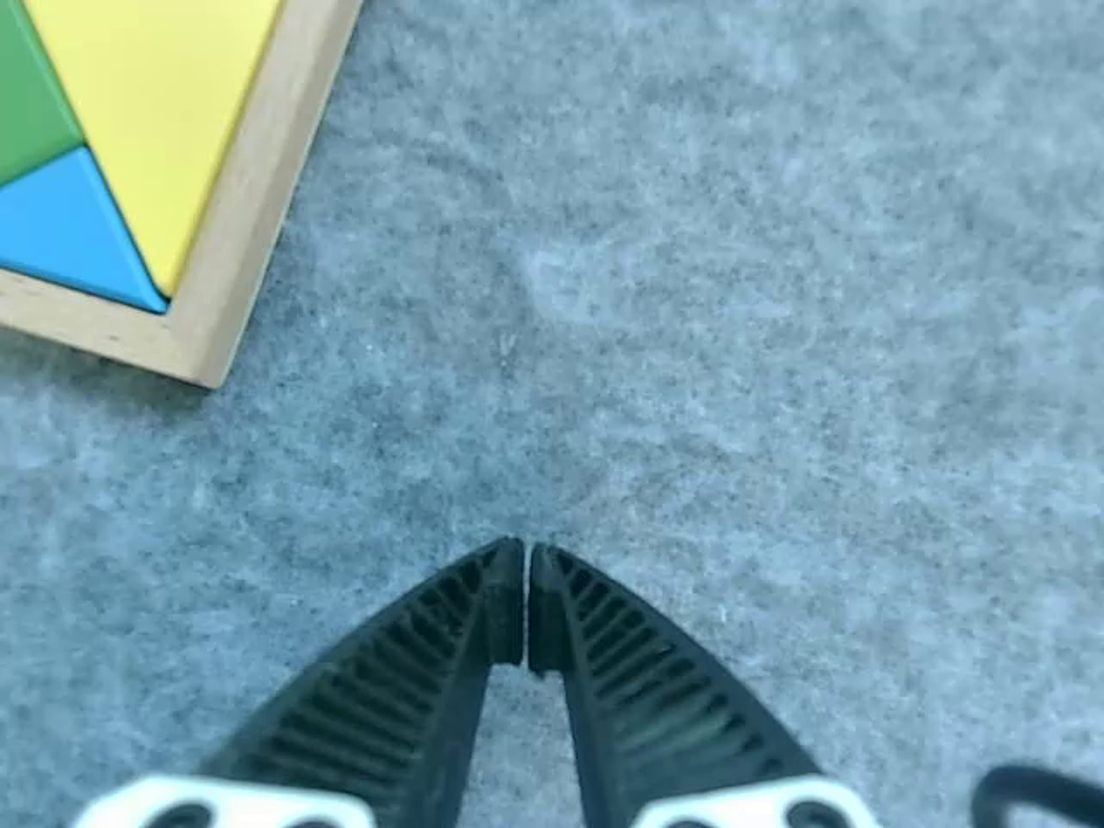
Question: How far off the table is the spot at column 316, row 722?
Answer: It's 4.9 centimetres up.

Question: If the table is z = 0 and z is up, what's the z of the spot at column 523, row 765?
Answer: Its height is 0.0 centimetres.

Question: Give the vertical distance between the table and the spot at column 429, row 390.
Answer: It's 0.0 centimetres up.

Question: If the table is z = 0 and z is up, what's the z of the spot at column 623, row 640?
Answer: Its height is 3.4 centimetres.

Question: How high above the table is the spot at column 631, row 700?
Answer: It's 4.4 centimetres up.

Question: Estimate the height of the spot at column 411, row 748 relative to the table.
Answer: Its height is 5.1 centimetres.

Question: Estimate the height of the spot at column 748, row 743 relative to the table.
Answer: Its height is 4.9 centimetres.

